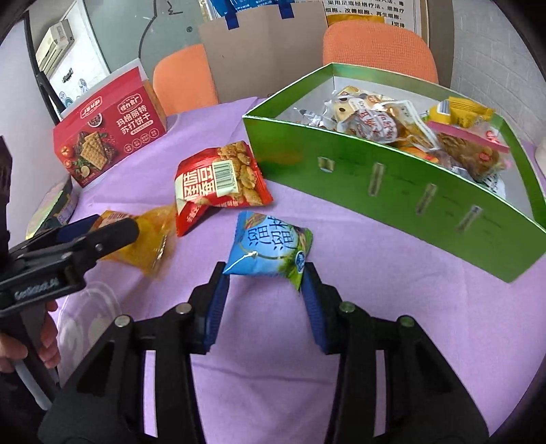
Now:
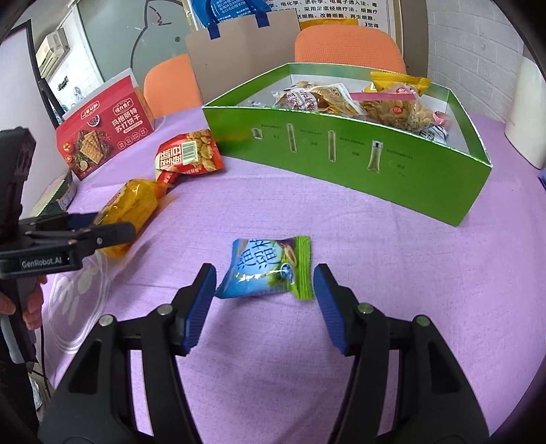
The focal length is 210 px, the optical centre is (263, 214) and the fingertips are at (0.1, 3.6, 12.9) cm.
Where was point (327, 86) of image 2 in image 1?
[394, 103]
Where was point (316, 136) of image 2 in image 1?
[409, 185]
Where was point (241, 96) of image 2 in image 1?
[285, 103]
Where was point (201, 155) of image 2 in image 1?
[242, 184]
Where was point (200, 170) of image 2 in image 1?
[240, 203]
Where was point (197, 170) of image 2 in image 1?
[236, 203]
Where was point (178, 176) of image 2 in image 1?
[209, 209]
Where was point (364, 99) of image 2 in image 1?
[444, 132]
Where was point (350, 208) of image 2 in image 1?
[427, 268]
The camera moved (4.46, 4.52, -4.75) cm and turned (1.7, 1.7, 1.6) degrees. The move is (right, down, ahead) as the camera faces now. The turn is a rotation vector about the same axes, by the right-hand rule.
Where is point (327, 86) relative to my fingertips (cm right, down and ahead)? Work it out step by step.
Match in image 1: (394, 103)
Lens distortion: too large to triangulate
Depth by eye ≈ 20.7 cm
Right of the camera ≈ 7.5 cm
Down from the camera ≈ -15.2 cm
From the fingertips = (right, down, depth) − fingertips = (7.5, -15.2, 20.7) − (0.1, 3.6, 12.9) = (7.4, -18.8, 7.8) cm
Would the fingertips close on that exact spot? no
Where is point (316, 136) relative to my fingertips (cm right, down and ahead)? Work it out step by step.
Match in image 1: (409, 185)
Lens distortion: too large to triangulate
Depth by eye ≈ 15.5 cm
Right of the camera ≈ 4.2 cm
Down from the camera ≈ -6.2 cm
From the fingertips = (right, down, depth) − fingertips = (4.2, -6.2, 15.5) − (0.1, 3.6, 12.9) = (4.1, -9.8, 2.6) cm
Would the fingertips close on that exact spot? no
